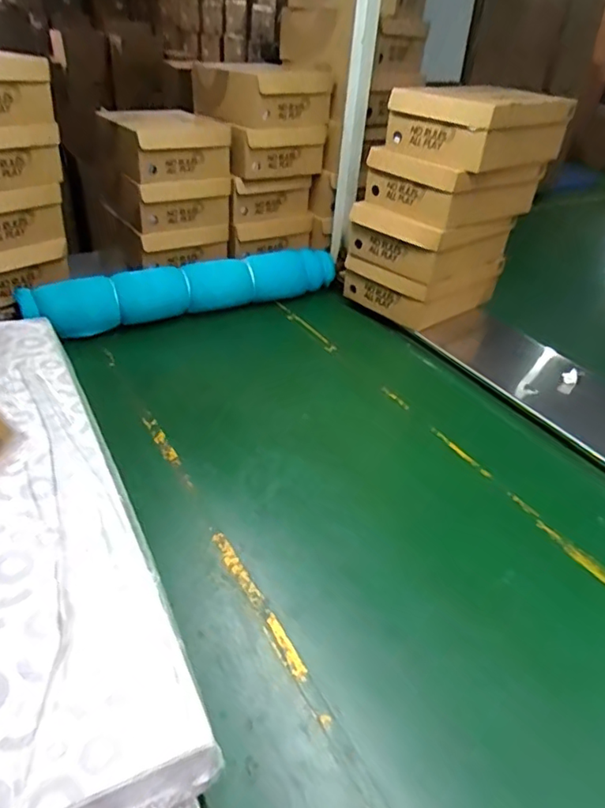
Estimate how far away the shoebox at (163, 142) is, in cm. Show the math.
Opposite edges: (96, 147), (230, 145)
Real size ≈ 34.8 cm
Size in pixels = √((230 - 96)² + (147 - 145)²) = 134 px
Focal length ≈ 570 px
Distance from the camera = focal length · real size / size in pixels = 570 · 34.8 / 134 = 148.0 cm
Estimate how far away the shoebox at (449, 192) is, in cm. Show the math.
Opposite edges: (365, 182), (532, 202)
Real size ≈ 38.5 cm
Size in pixels = √((532 - 365)² + (202 - 182)²) = 168 px
Distance from the camera = focal length · real size / size in pixels = 570 · 38.5 / 168 = 130.6 cm
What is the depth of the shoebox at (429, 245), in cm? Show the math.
Opposite edges: (349, 237), (503, 256)
Real size ≈ 36.9 cm
Size in pixels = √((503 - 349)² + (256 - 237)²) = 155 px
Distance from the camera = focal length · real size / size in pixels = 570 · 36.9 / 155 = 135.7 cm
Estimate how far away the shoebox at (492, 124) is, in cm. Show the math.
Opposite edges: (388, 117), (563, 138)
Real size ≈ 38.1 cm
Size in pixels = √((563 - 388)² + (138 - 117)²) = 176 px
Distance from the camera = focal length · real size / size in pixels = 570 · 38.1 / 176 = 123.4 cm
